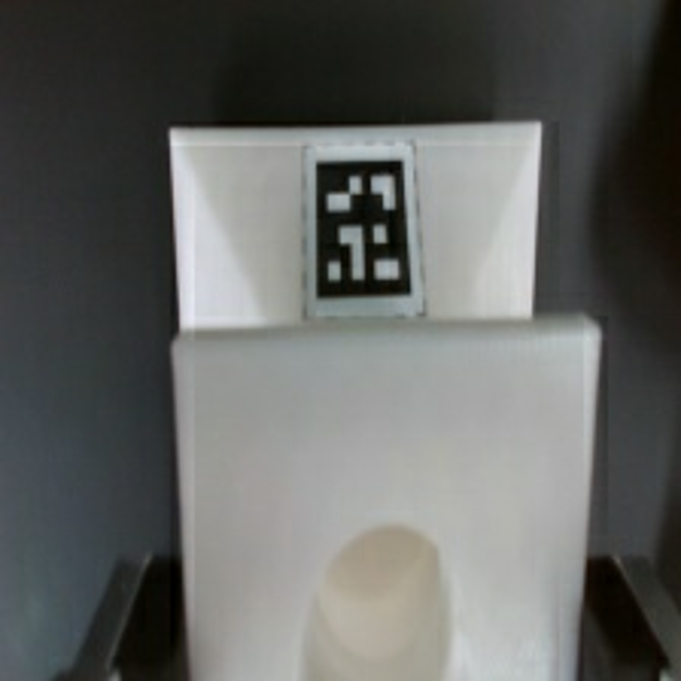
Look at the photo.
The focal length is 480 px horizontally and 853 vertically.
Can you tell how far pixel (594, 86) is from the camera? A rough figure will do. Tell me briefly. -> Maybe 13 cm.
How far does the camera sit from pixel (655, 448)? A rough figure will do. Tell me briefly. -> About 15 cm from the camera.
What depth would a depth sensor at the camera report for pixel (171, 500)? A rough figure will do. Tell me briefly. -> Somewhere near 14 cm.
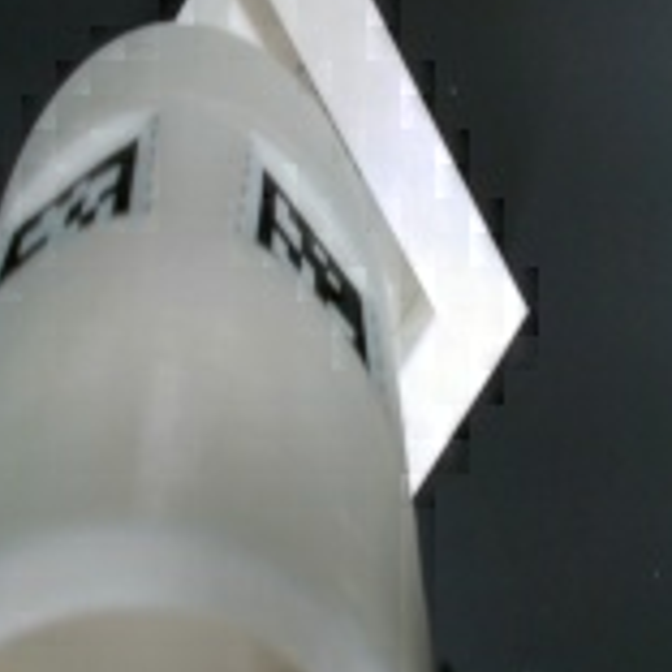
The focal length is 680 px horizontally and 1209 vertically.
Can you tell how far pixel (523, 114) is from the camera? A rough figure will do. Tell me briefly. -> Maybe 22 cm.
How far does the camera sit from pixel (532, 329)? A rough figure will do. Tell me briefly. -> About 23 cm from the camera.
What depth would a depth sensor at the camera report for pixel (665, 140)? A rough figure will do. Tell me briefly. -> Somewhere near 22 cm.
